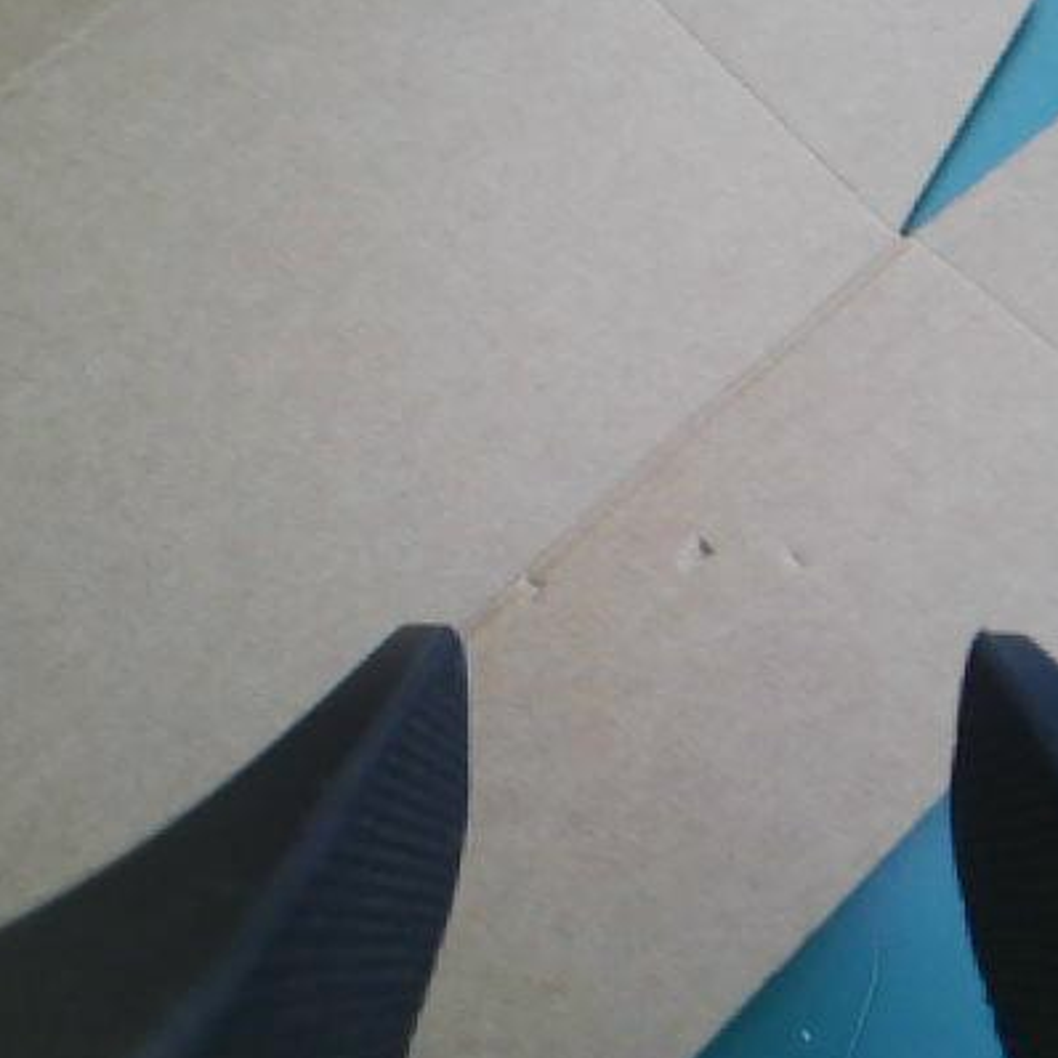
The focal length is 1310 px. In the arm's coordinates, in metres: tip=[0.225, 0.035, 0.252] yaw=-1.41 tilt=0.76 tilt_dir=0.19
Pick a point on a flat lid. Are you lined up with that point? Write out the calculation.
Flat lid: at (378, 333)
Spot straight below the gripper: (713, 839)
Gap right in the picture ≈ -0.082 m
Gap up in the picture ≈ 0.112 m
Picture right, in the arm's axes = (cos(yaw), sin(yaw)) = (cos(-1.41), sin(-1.41)) = (0.160, -0.987)
Picture up, in the arm's axes = (-sin(yaw), cos(yaw)) = (0.987, 0.160)
Move = gap right × picture right + gap up × picture up = -0.082 × (0.160, -0.987) + 0.112 × (0.987, 0.160) = (0.097, 0.099) m
Target = tip + move = (0.225, 0.035) + (0.097, 0.099) = (0.322, 0.134) m
Distance to move = √(0.097² + 0.099²) = 0.139 m
Lined up (within 0.02 m)? 0.139 ≥ 0.02, so no
